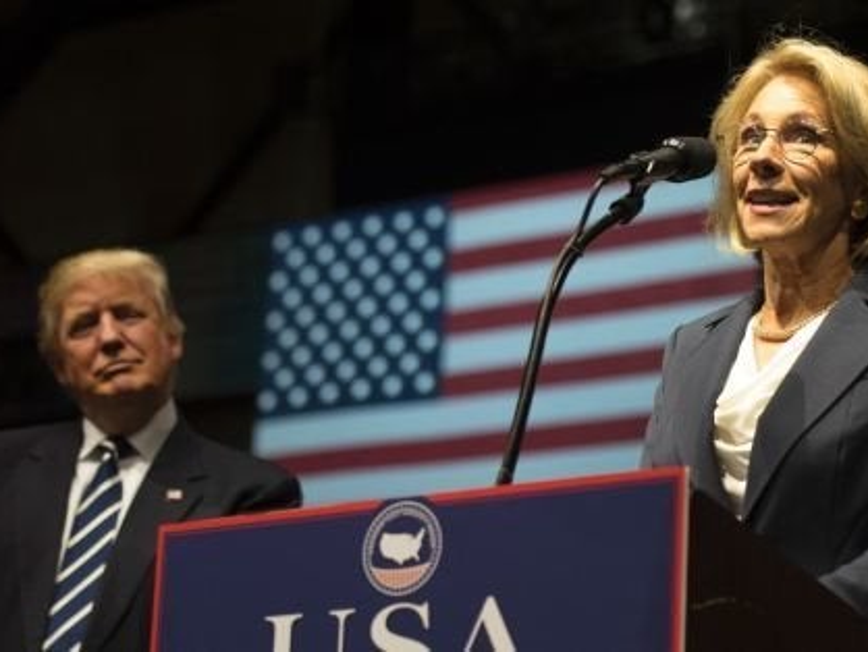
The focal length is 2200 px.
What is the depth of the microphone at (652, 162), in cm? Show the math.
Edge pixels: (603, 169), (714, 168)
Actual span across the view ≈ 12.6 cm
Span in the image = √((714 − 603)² + (169 − 168)²) = 111 px
Distance = focal length × actual span ÷ span in the image = 2200 × 12.6 ÷ 111 = 249.7 cm
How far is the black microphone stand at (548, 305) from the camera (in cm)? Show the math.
Edge pixels: (637, 181), (494, 483)
Actual span across the view ≈ 35.7 cm
Span in the image = √((637 − 494)² + (483 − 181)²) = 334 px
Distance = focal length × actual span ÷ span in the image = 2200 × 35.7 ÷ 334 = 235.1 cm
